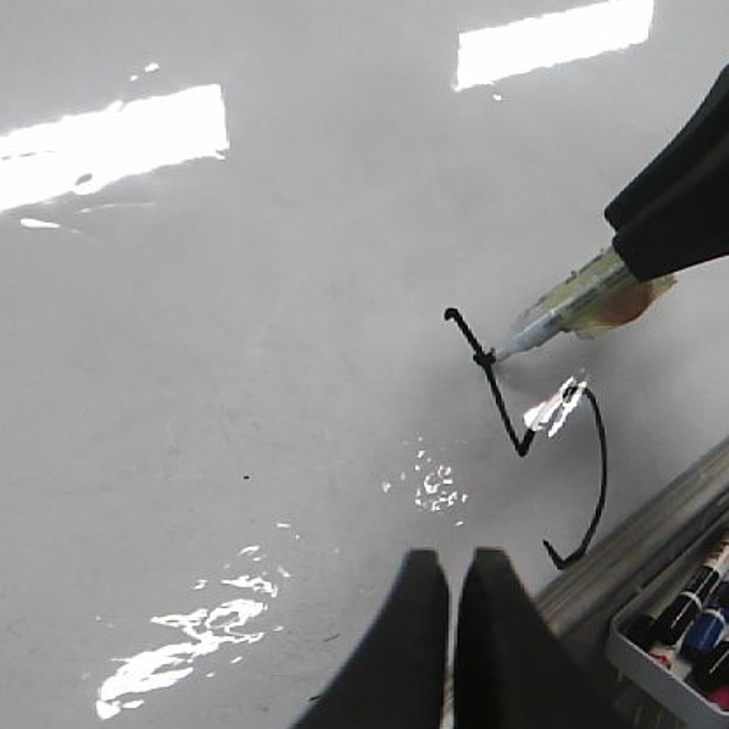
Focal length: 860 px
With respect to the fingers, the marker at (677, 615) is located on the right.
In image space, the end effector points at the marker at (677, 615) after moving down.
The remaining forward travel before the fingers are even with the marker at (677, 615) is 340 millimeters.
